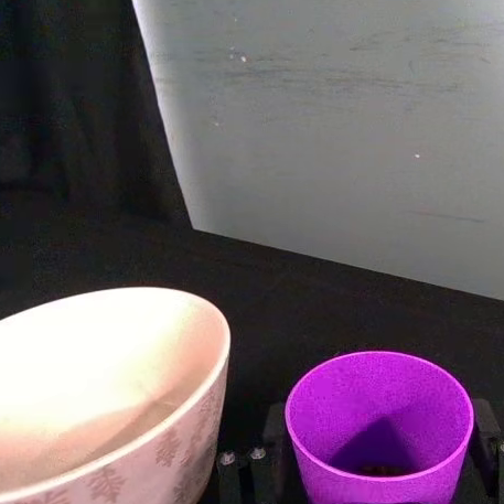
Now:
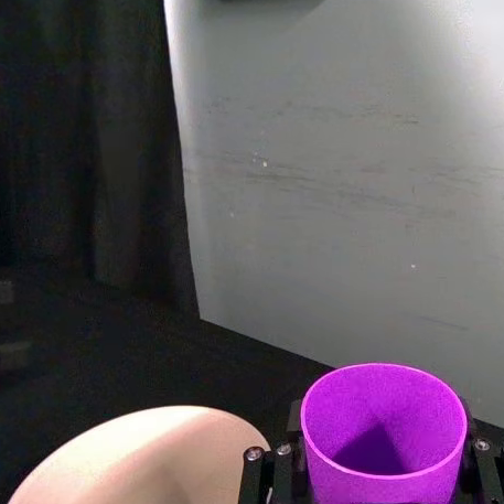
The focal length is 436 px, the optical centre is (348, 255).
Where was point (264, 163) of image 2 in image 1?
[242, 58]
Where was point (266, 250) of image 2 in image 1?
[257, 160]
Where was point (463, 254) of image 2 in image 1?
[473, 134]
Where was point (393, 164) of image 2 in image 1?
[385, 36]
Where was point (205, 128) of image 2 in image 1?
[173, 26]
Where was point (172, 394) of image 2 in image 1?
hidden
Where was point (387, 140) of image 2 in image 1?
[376, 6]
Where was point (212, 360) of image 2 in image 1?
[192, 262]
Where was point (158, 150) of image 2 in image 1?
[121, 54]
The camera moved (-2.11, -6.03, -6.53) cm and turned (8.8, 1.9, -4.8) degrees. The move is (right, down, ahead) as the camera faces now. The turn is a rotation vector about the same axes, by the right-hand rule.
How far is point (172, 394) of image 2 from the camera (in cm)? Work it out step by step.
In image 1: hidden, so can't triangulate
Depth ≈ 44.5 cm
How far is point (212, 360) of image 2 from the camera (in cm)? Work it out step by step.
In image 1: (192, 262)
Lens distortion: small
Without the rotation = (192, 262) rotated by (-8.8, -1.9, 4.8) degrees = (171, 316)
Shift in y = 316 − 360 = -44 px
Pixels from centre = 316 − 255 = 61 px
Depth = (focal length × move down − pixels from centre × move ahead) / shift = (436 × (-6.03) − 61 × (-6.53)) / (-44) = (-2629.08 − (-398.33)) / (-44) = -2230.75 / (-44) = 50.7 cm
